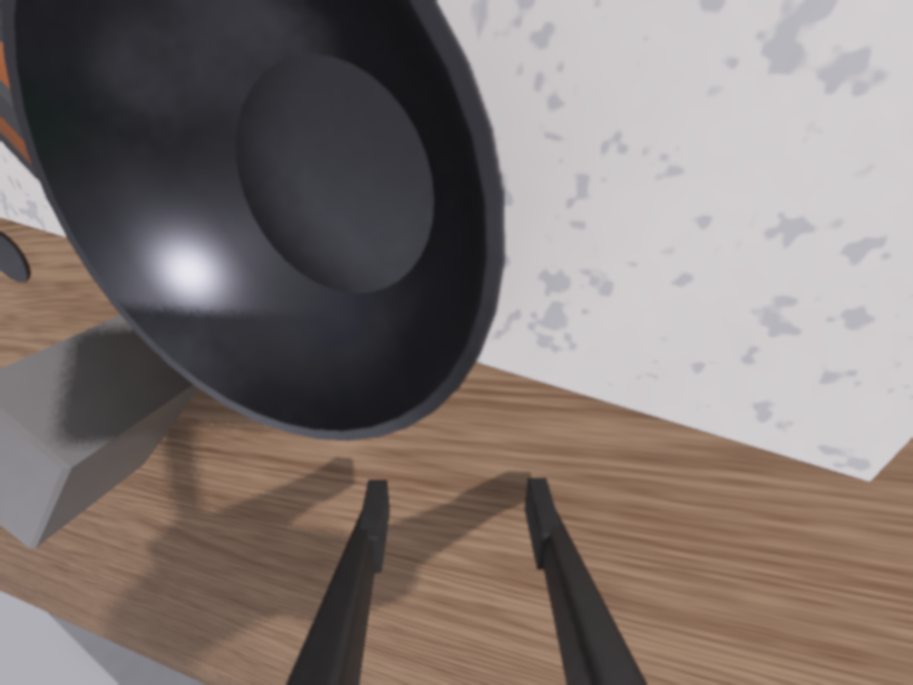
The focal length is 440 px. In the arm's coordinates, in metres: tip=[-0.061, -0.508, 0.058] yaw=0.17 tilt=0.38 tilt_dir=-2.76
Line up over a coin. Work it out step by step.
Coin: at (13, 260)
Going straight down, the gripper lands at: (471, 462)
Error right in the image ≈ -0.199 m
Error up in the image ≈ 0.044 m
Image right, in the arm's axes = (cos(yaw), sin(yaw)) = (cos(0.17), sin(0.17)) = (0.986, 0.169)
Image up, in the arm's axes = (-sin(yaw), cos(yaw)) = (-0.169, 0.986)
Move = error right × image right + error up × image up = -0.199 × (0.986, 0.169) + 0.044 × (-0.169, 0.986) = (-0.204, 0.010) m
New position = tip + move = (-0.061, -0.508) + (-0.204, 0.010) = (-0.265, -0.498) m
Distance to move = √((-0.204)² + 0.010²) = 0.204 m
Lined up to begin with (within 0.02 m)? 0.204 ≥ 0.02, so no
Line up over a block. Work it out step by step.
Block: at (80, 424)
Going straight down, the gripper lands at: (471, 462)
Error right in the image ≈ -0.115 m
Error up in the image ≈ 0.017 m
Image right, in the arm's axes = (cos(yaw), sin(yaw)) = (cos(0.17), sin(0.17)) = (0.986, 0.169)
Image up, in the arm's axes = (-sin(yaw), cos(yaw)) = (-0.169, 0.986)
Move = error right × image right + error up × image up = -0.115 × (0.986, 0.169) + 0.017 × (-0.169, 0.986) = (-0.116, -0.003) m
New position = tip + move = (-0.061, -0.508) + (-0.116, -0.003) = (-0.177, -0.511) m
Distance to move = √((-0.116)² + (-0.003)²) = 0.116 m
Lined up to begin with (within 0.02 m)? 0.116 ≥ 0.02, so no
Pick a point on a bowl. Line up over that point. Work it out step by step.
Bowl: at (274, 194)
Going straight down, the gripper lands at: (471, 462)
Error right in the image ≈ -0.057 m
Error up in the image ≈ 0.084 m
Image right, in the arm's axes = (cos(yaw), sin(yaw)) = (cos(0.17), sin(0.17)) = (0.986, 0.169)
Image up, in the arm's axes = (-sin(yaw), cos(yaw)) = (-0.169, 0.986)
Move = error right × image right + error up × image up = -0.057 × (0.986, 0.169) + 0.084 × (-0.169, 0.986) = (-0.070, 0.073) m
New position = tip + move = (-0.061, -0.508) + (-0.070, 0.073) = (-0.131, -0.435) m
Distance to move = √((-0.070)² + 0.073²) = 0.101 m
Lined up to begin with (within 0.02 m)? 0.101 ≥ 0.02, so no
